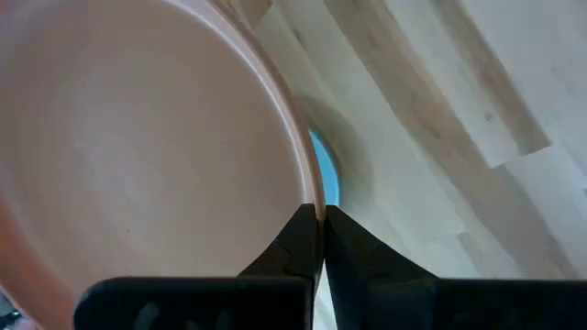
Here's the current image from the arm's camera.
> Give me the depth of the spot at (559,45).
203 mm.
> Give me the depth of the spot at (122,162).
146 mm.
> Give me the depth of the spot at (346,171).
328 mm.
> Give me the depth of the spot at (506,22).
214 mm.
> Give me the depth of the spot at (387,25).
259 mm.
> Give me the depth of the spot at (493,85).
230 mm.
